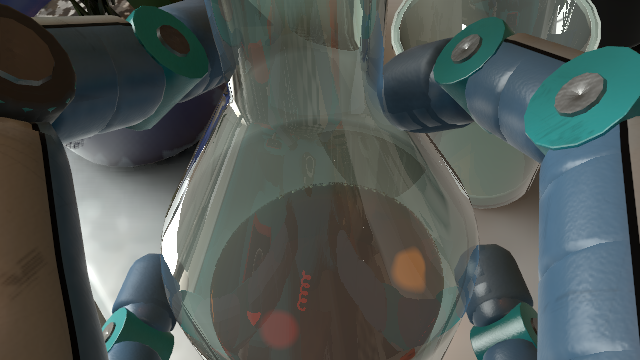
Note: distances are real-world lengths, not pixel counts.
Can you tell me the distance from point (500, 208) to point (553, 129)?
0.236 meters

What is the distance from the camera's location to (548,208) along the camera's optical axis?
0.063 metres

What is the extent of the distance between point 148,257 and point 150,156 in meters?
0.200

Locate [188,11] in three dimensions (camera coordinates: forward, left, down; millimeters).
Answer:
(97, 21, -27)

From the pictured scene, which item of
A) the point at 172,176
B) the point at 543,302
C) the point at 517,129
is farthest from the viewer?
the point at 172,176

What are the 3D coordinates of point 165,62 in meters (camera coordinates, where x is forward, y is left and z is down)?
(0.085, 0.022, -0.016)

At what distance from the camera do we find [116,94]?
76mm

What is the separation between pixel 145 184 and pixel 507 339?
0.833 feet

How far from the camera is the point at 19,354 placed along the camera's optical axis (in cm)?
4.6

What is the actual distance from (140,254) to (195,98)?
0.086 m

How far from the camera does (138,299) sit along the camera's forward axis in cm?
14.2

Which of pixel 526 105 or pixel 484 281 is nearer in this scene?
pixel 526 105

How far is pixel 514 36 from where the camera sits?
0.089 metres

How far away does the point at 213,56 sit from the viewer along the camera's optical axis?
97 millimetres

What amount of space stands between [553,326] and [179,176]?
0.997 ft

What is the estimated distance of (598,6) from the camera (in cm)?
30.8

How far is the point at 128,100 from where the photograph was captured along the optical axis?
0.259 feet

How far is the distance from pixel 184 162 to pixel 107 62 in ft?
0.905

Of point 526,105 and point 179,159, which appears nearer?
point 526,105

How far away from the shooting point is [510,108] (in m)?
0.080

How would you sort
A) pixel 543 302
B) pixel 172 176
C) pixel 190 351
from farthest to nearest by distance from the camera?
pixel 172 176, pixel 190 351, pixel 543 302

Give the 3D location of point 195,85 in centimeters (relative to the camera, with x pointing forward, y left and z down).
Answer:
(9.6, 2.0, -1.5)
